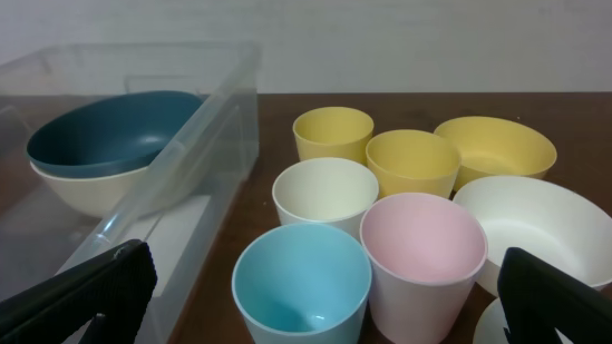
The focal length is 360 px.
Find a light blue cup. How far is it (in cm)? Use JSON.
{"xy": [303, 266], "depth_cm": 24.4}
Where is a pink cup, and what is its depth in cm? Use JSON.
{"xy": [425, 244], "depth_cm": 26.1}
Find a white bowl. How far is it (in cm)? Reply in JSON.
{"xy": [536, 217], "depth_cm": 32.2}
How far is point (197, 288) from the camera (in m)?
0.290
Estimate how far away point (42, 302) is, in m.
0.060
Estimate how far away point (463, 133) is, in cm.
42.8
